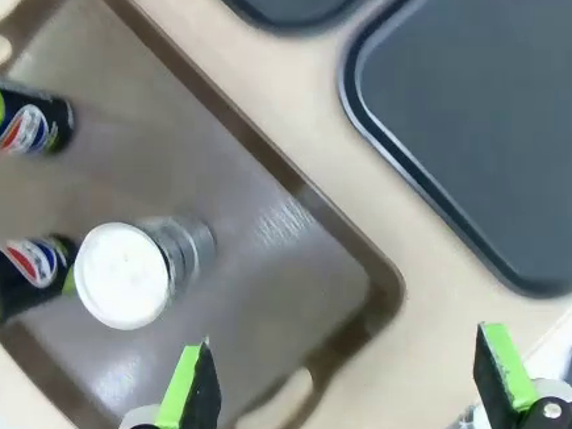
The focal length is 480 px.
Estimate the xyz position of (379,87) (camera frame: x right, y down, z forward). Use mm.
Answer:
(66, -91, 330)

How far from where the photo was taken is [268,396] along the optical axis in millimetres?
357

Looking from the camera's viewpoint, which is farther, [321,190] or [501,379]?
[321,190]

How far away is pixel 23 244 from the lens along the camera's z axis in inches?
11.72

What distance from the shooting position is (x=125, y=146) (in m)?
0.350

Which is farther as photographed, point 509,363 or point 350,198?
point 350,198

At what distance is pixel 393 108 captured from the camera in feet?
1.084

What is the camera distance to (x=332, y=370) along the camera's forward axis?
0.347m

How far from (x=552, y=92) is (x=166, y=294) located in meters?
0.307

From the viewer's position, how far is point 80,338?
1.212 feet

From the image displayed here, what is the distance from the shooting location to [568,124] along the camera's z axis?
12.50 inches

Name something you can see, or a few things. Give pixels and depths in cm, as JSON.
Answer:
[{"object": "cans", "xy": [136, 269], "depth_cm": 23.1}]

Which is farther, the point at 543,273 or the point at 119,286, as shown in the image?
the point at 543,273

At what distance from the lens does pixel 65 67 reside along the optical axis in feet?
1.148

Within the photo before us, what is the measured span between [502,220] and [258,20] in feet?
0.773

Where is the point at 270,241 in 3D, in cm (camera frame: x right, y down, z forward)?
(-1.2, 2.0, 34.5)

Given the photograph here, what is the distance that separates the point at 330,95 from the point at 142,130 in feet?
0.470

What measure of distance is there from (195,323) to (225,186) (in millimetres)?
108
